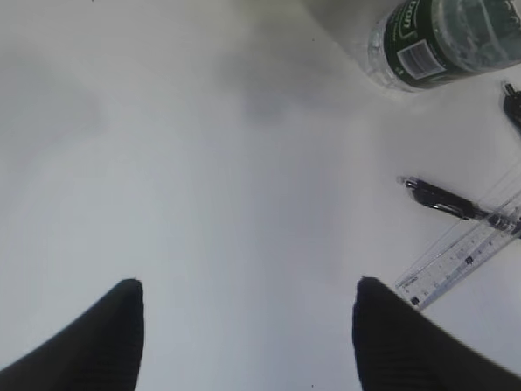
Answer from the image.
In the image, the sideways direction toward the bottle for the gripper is right.
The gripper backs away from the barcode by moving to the left.
